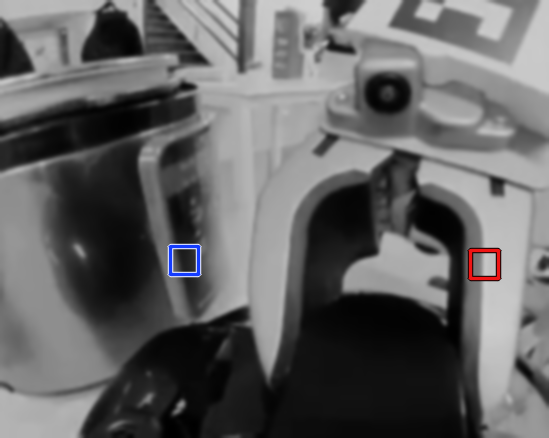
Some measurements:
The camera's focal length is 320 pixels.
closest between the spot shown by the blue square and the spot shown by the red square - The spot shown by the red square
